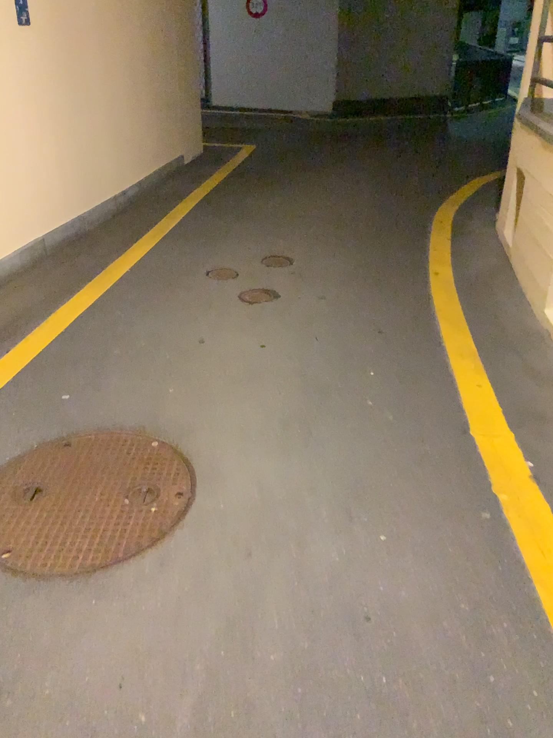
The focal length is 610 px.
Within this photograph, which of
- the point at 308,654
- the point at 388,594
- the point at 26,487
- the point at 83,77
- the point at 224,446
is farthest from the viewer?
the point at 83,77

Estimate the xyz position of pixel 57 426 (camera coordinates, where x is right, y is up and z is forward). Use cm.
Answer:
(-90, -27, 253)

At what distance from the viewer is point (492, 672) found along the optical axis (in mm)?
1540

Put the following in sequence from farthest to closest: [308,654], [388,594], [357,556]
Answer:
[357,556] → [388,594] → [308,654]

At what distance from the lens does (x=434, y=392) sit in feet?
8.98

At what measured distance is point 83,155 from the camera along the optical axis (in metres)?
4.76

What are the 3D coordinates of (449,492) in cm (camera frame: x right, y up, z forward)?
(61, -46, 214)

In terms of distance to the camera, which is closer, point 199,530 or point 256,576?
point 256,576

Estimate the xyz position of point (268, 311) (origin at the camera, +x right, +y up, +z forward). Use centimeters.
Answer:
(-4, 29, 356)

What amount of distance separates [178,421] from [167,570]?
0.83m

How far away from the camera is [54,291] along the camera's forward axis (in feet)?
12.6

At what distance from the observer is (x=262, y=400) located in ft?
8.85

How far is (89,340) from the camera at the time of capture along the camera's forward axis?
127 inches

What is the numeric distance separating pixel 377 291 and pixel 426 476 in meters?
1.80

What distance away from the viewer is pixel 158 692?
149 centimetres

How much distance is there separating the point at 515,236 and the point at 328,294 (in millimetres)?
1375

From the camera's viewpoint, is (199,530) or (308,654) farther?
(199,530)

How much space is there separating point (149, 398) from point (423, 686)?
1.66 metres

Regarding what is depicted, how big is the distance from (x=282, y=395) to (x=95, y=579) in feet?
3.92

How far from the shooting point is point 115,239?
4691 millimetres

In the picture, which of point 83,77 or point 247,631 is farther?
point 83,77

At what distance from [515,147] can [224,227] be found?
2224mm

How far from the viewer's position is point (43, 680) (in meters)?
1.52
